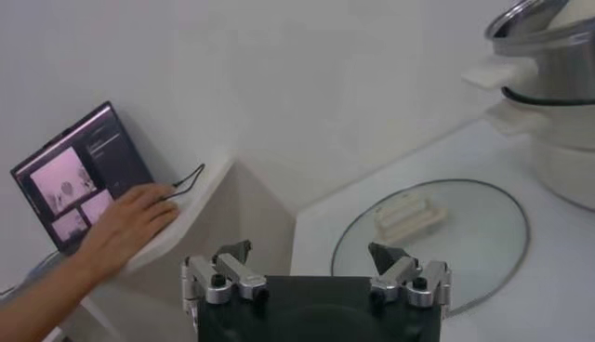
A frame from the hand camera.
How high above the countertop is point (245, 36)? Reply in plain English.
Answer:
It's 39.3 cm up.
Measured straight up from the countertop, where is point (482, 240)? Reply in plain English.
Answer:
Its height is 0.0 cm.
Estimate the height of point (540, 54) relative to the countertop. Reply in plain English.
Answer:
It's 19.9 cm up.
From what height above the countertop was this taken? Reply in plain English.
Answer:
The camera is at 31.9 cm.
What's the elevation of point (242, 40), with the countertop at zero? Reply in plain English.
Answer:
Its height is 38.8 cm.
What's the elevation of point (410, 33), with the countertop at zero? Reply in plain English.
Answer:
Its height is 23.0 cm.
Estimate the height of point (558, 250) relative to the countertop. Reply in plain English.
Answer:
It's 0.0 cm up.
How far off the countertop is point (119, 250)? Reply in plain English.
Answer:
It's 21.5 cm up.
